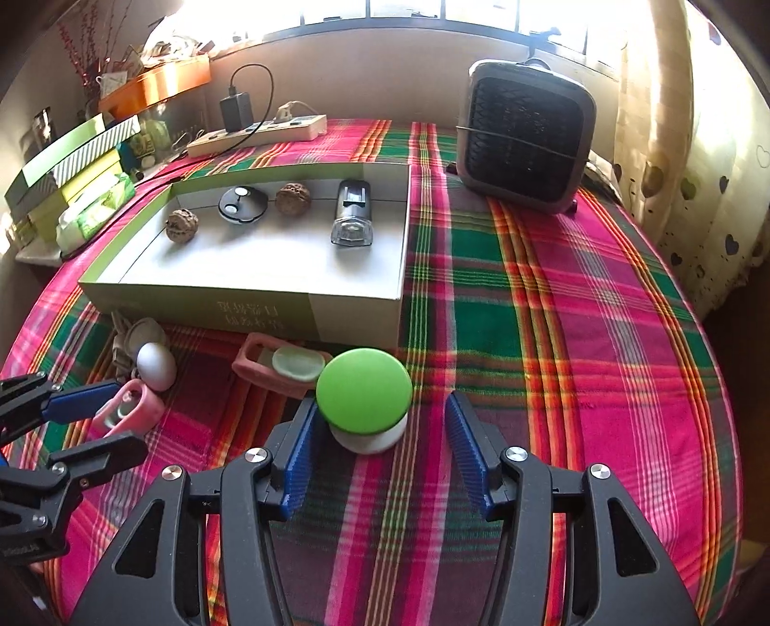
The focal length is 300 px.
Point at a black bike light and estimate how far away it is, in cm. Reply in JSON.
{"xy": [352, 219], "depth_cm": 17.7}
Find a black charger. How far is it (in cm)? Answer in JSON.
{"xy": [236, 112], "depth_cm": 34.7}
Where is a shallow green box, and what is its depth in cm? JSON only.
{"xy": [356, 313], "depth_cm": 12.3}
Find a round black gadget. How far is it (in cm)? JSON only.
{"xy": [241, 205], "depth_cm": 20.5}
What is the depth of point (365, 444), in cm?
10.9
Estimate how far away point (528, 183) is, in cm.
20.9
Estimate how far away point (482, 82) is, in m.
0.168
